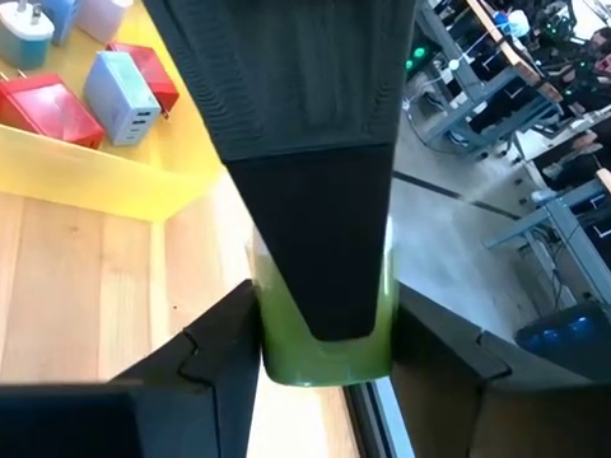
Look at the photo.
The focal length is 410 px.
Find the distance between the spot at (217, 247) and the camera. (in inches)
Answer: 13.3 in
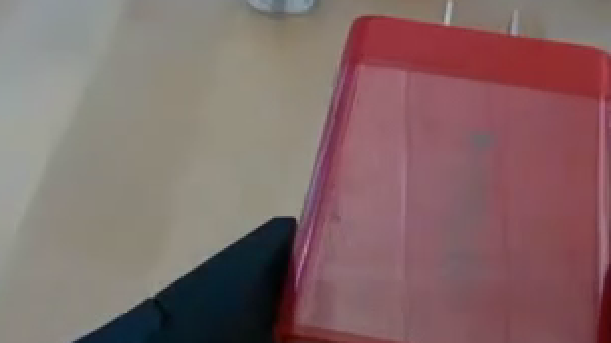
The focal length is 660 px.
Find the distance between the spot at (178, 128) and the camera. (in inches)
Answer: 9.9 in
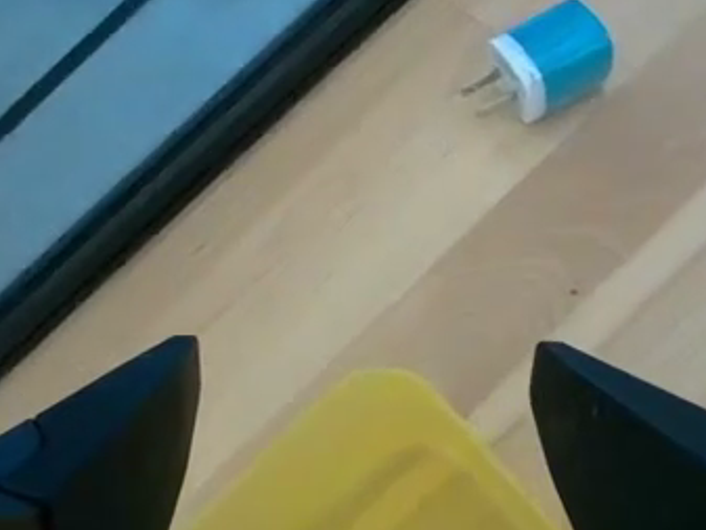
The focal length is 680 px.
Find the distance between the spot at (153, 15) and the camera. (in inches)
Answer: 60.8 in
